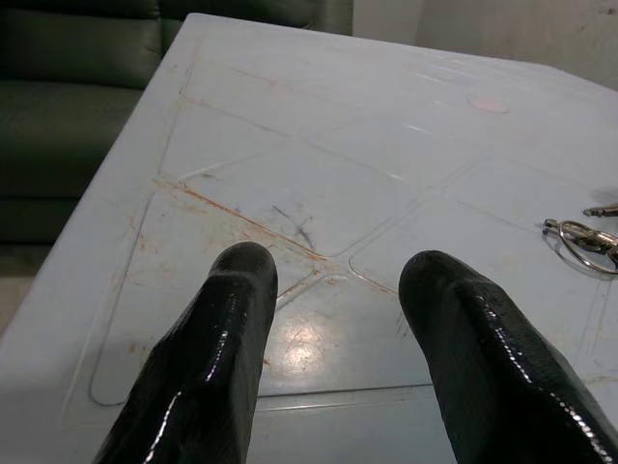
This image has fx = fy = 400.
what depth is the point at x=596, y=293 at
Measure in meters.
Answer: 0.199 meters.
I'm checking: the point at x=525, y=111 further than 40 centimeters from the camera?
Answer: yes
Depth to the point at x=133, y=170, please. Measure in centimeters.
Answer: It's 23.5 centimeters away.
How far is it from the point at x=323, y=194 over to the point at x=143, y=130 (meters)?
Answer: The distance is about 0.144 meters.
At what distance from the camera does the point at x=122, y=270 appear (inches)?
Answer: I'd say 6.5 inches.
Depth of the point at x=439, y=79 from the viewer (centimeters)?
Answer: Depth: 56.9 centimeters.
